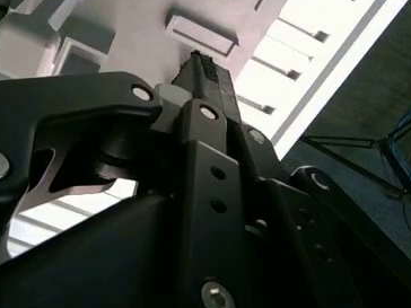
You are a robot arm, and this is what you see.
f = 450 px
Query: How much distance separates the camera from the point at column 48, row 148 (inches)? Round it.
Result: 4 inches
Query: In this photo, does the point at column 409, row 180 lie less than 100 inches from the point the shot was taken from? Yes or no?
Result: yes
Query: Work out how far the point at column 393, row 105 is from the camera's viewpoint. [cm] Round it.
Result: 137 centimetres
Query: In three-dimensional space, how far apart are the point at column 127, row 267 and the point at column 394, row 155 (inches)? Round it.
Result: 52 inches
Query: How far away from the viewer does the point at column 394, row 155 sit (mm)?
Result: 1273 millimetres
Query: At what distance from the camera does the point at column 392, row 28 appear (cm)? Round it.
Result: 122 centimetres
